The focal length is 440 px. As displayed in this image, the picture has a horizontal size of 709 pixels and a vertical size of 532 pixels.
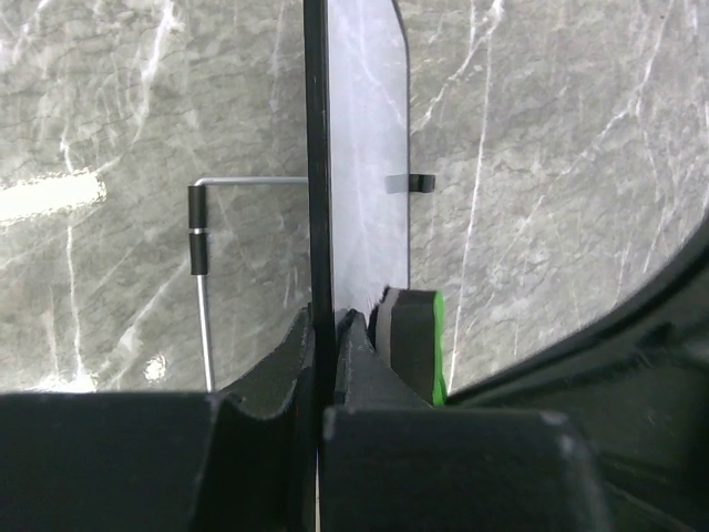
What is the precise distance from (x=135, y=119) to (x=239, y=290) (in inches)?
4.71

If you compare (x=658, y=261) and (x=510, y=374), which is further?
(x=658, y=261)

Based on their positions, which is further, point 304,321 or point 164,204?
point 164,204

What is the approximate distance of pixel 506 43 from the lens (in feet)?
1.204

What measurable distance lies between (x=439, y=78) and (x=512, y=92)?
80 mm

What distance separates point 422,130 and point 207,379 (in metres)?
0.241

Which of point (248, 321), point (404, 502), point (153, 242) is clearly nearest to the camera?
point (404, 502)

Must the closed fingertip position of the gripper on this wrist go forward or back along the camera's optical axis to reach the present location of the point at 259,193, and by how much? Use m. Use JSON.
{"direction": "forward", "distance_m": 0.137}

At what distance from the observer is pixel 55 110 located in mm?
231

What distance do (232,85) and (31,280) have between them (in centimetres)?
16.1

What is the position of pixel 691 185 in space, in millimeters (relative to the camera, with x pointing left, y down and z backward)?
(-414, -102, -523)

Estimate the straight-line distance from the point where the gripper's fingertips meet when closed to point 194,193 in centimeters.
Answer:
16.0

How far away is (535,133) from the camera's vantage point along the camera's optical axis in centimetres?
39.4

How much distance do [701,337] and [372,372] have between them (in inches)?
2.54

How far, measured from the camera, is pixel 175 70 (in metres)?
0.255

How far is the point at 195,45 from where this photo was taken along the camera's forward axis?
0.848ft

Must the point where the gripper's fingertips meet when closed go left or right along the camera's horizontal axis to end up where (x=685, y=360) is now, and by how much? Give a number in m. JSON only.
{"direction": "right", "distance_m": 0.073}

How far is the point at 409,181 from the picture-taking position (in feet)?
1.045

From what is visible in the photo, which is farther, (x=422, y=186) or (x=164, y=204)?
(x=422, y=186)

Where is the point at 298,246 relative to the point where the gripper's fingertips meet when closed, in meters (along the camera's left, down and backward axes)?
(0.032, -0.033, -0.153)

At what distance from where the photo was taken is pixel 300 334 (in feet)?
0.384

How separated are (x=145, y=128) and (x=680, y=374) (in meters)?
0.270

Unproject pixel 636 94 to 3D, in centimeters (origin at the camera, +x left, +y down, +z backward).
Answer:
(-30.1, -18.5, -45.5)

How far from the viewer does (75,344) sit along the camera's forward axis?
248 mm

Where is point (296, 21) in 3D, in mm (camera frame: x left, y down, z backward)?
(37, -163, -284)

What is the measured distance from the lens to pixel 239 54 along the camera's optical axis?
271 millimetres

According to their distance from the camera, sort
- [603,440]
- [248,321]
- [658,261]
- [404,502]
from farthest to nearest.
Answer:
[658,261]
[248,321]
[603,440]
[404,502]
